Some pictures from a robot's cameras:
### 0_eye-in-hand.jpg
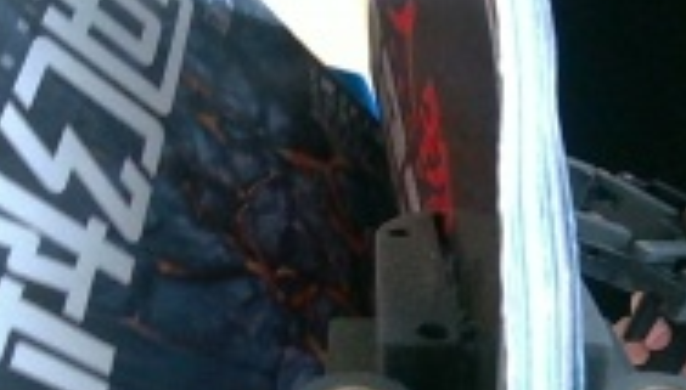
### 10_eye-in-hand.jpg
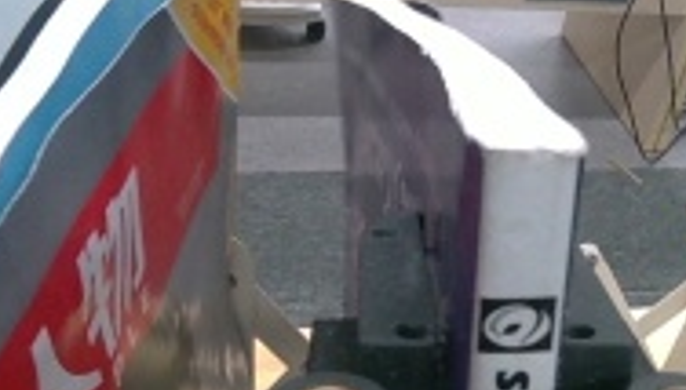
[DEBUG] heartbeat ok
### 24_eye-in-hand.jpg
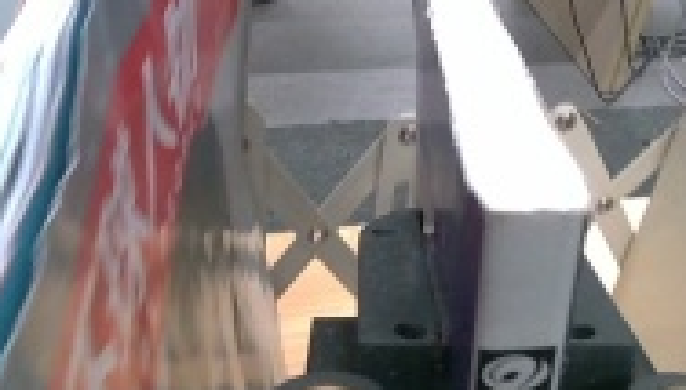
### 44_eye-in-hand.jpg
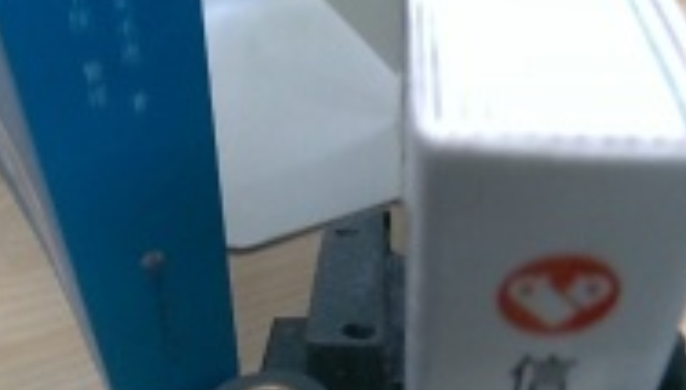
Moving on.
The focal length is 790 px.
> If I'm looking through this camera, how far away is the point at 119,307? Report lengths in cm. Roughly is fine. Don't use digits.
fifteen centimetres
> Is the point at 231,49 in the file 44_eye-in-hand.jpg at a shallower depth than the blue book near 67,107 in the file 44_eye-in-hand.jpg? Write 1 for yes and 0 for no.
0
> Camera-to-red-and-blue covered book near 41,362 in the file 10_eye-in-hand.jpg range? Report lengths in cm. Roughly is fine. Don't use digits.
eleven centimetres
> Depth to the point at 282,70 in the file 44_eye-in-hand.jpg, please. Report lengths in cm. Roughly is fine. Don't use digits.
twenty-seven centimetres
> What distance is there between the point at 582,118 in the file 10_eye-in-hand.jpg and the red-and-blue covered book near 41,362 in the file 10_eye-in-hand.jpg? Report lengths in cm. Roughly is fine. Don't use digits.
one hundred eighty-nine centimetres
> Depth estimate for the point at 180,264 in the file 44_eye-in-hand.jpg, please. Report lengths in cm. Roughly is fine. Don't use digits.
fifteen centimetres
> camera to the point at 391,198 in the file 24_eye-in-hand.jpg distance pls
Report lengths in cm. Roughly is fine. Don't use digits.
thirty-three centimetres
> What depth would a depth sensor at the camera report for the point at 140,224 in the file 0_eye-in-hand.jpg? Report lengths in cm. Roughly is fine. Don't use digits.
nineteen centimetres
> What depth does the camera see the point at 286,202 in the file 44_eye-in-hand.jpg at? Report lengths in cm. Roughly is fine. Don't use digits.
twenty-two centimetres
